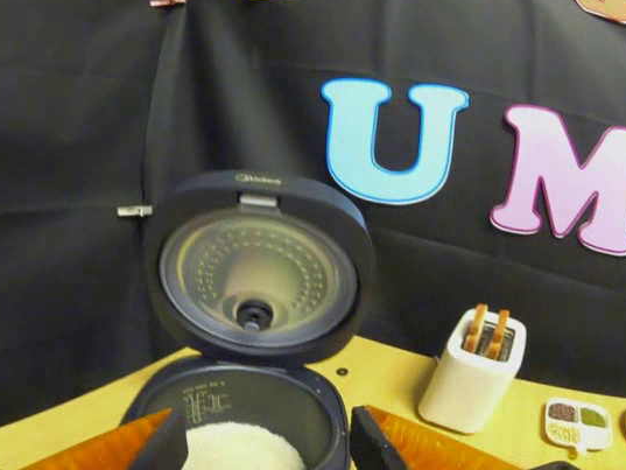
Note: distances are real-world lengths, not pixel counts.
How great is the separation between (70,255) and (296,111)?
27.61 inches

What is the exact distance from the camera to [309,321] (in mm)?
400

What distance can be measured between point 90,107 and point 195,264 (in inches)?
27.82

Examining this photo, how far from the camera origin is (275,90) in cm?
87.0

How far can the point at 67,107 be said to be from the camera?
2.292ft

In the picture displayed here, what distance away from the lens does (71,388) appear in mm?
814

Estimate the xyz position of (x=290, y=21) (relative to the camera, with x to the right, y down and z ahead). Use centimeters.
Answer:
(-4.1, -63.2, 82.2)

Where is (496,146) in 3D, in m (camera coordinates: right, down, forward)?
(0.386, -0.208, 0.691)

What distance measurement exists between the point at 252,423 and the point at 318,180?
0.619 metres

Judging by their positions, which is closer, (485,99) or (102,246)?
(485,99)

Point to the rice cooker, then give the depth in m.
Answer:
[248,442], 0.402 m

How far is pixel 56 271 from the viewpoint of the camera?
0.759m

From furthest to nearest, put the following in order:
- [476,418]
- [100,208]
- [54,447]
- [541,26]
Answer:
1. [100,208]
2. [541,26]
3. [476,418]
4. [54,447]

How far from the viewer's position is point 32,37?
1.794 feet

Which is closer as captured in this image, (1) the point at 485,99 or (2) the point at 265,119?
(1) the point at 485,99

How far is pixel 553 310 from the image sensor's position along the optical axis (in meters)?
0.675

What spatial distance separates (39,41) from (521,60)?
108.0cm

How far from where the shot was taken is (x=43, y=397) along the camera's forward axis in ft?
2.386
